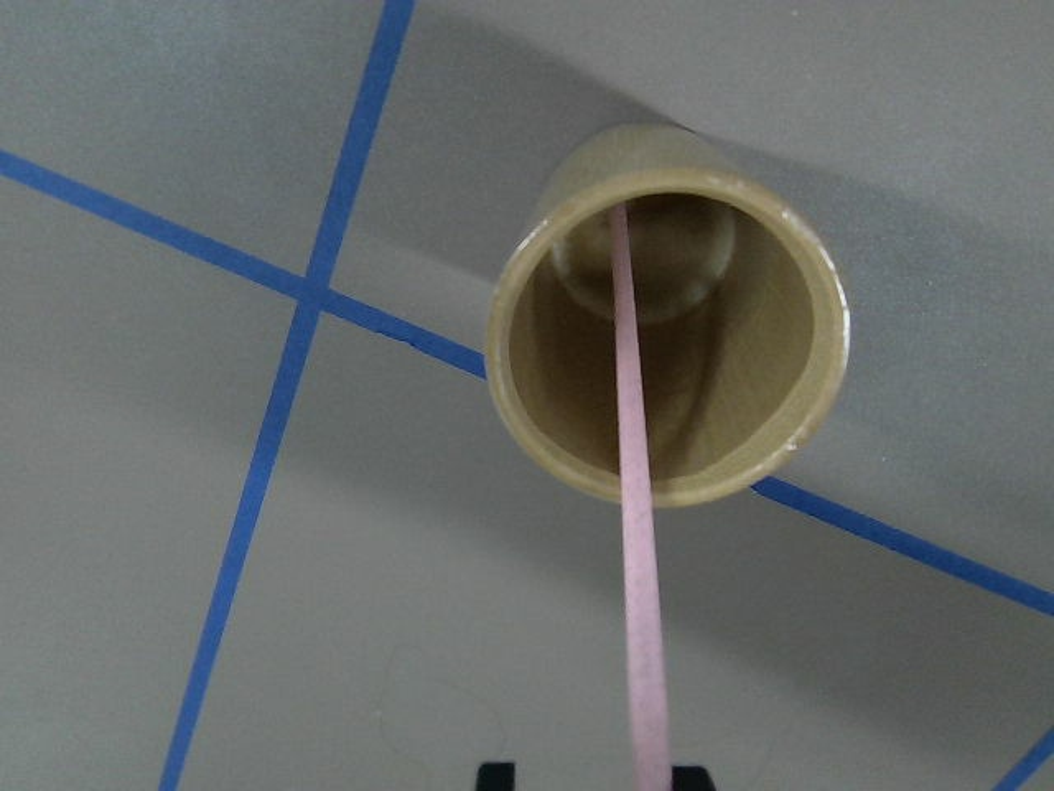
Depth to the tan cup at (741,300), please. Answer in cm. Approx. 24.8 centimetres
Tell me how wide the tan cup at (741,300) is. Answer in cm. Approx. 7.9 centimetres
